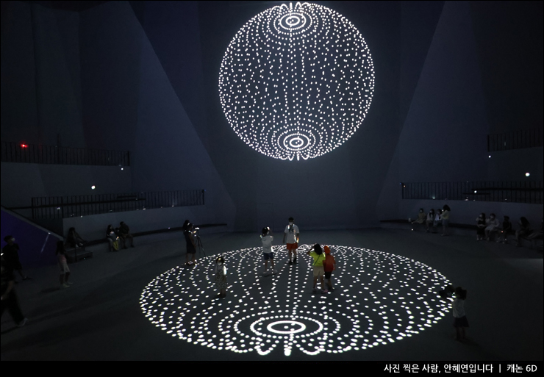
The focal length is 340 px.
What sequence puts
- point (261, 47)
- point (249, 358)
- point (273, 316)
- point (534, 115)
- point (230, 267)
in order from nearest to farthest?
point (249, 358), point (273, 316), point (230, 267), point (534, 115), point (261, 47)

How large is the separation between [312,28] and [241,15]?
3176 millimetres

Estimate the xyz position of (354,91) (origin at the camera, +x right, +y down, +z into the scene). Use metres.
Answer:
(3.26, -3.82, 13.35)

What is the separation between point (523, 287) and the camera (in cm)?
293

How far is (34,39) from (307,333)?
15694 millimetres

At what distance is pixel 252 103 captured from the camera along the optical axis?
44.8 ft

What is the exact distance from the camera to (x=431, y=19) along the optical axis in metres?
13.3

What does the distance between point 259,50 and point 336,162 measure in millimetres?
5375

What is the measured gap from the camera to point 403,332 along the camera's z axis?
446 centimetres

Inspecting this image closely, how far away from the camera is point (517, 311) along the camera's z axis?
14.3 ft

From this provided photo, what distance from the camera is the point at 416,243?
416 inches

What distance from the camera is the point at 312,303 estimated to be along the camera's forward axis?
18.6ft

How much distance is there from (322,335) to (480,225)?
813 centimetres

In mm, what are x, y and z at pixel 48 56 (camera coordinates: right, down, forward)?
(-9172, -5422, 13883)

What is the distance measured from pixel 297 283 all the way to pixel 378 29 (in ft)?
37.3

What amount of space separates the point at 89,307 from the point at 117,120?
34.9ft

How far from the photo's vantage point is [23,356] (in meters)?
4.09

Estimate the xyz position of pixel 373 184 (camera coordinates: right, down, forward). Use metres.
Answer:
(4.23, -0.15, 14.18)

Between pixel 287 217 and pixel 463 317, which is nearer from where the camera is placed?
pixel 463 317

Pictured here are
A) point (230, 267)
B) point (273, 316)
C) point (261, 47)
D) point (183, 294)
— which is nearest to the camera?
point (273, 316)

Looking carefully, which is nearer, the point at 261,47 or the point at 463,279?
the point at 463,279

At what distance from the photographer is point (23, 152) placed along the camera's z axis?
1302cm

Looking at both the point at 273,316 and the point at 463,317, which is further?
the point at 273,316
